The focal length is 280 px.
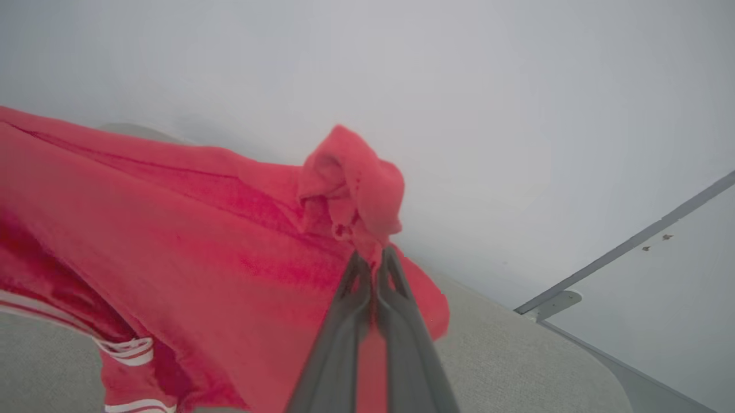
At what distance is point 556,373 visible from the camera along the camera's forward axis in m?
0.396

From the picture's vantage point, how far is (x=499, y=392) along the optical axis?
14.48 inches

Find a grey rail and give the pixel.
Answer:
(631, 246)

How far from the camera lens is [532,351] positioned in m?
0.410

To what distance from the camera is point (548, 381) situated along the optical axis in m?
0.387

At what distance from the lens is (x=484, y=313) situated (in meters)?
0.432

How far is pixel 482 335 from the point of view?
41.1 cm

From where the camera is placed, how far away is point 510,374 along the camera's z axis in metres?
0.385

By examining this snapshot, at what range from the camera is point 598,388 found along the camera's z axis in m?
0.393
